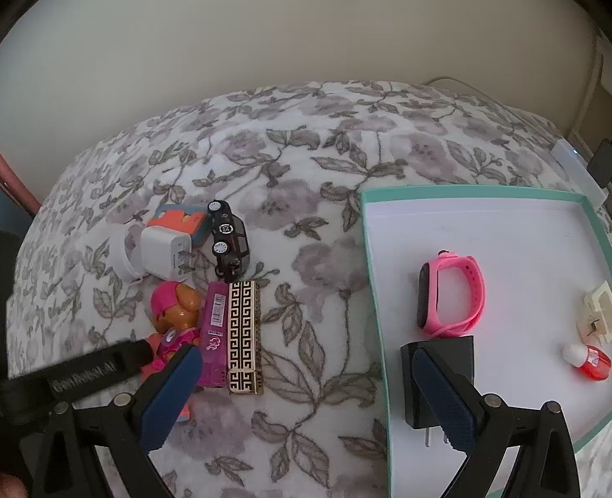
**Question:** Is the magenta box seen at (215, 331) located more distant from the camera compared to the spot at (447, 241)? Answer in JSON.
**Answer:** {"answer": false}

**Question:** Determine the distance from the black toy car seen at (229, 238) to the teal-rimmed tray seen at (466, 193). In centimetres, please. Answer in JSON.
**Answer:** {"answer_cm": 19.7}

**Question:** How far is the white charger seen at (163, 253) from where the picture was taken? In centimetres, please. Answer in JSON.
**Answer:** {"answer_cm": 18.5}

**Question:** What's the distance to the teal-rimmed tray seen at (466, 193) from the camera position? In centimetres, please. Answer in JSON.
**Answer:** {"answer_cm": 18.2}

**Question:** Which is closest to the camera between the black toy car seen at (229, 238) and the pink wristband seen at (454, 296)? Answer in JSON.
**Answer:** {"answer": "pink wristband"}

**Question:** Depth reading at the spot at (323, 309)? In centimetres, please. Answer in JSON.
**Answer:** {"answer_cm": 17.6}

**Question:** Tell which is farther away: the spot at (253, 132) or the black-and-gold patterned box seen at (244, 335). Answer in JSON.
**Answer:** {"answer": "spot at (253, 132)"}

